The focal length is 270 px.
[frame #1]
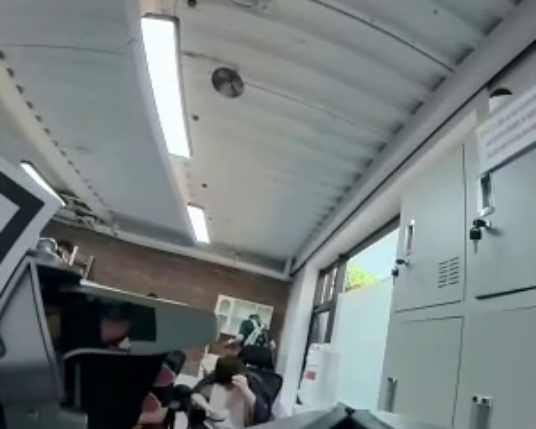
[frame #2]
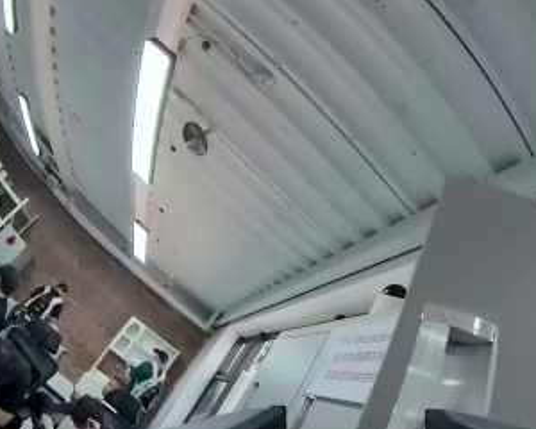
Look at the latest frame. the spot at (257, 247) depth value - 8.7 ft
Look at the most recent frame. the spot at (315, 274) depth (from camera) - 6.9 ft
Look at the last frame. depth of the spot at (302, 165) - 5.7 ft
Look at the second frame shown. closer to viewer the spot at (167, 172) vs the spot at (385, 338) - the spot at (385, 338)
